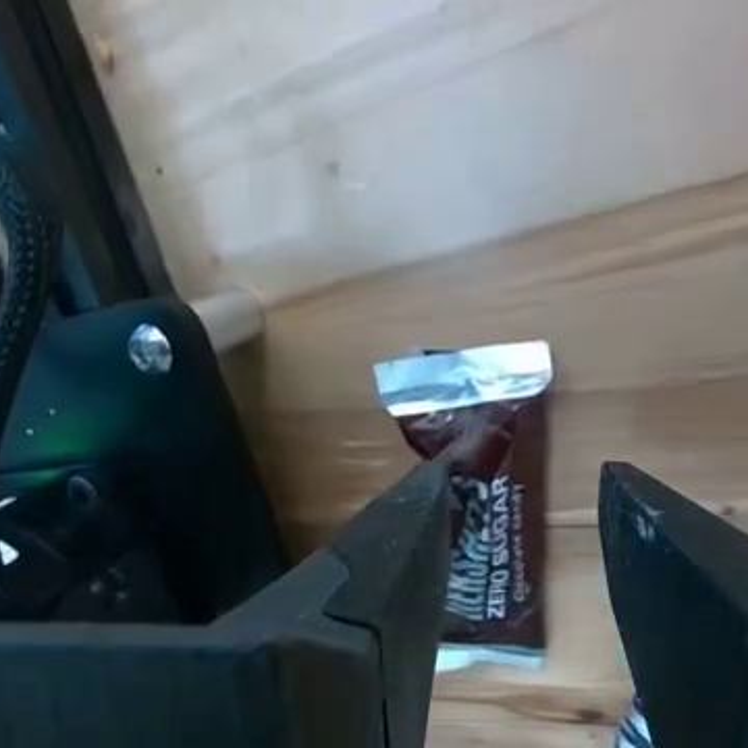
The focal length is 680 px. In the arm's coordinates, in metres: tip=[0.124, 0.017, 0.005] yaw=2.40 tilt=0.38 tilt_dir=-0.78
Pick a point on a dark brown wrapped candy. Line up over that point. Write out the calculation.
Dark brown wrapped candy: pixel (478, 499)
Spot straight below the gripper: (565, 444)
Offset right in the image ~ -0.013 m
Offset up in the image ~ -0.009 m
Image right, in the arm's axes = (cos(yaw), sin(yaw)) = (cos(2.40), sin(2.40)) = (-0.737, 0.675)
Image up, in the arm's axes = (-sin(yaw), cos(yaw)) = (-0.675, -0.737)
Move = offset right * image right + offset up * image up = -0.013 * (-0.737, 0.675) + (-0.009) * (-0.675, -0.737) = (0.016, -0.002) m
New position = tip + move = (0.124, 0.017) + (0.016, -0.002) = (0.140, 0.015) m
Distance to move = sqrt(0.016**2 + (-0.002)**2) = 0.016 m
Lined up before the move (within 0.02 m)? 0.016 < 0.02, so yes
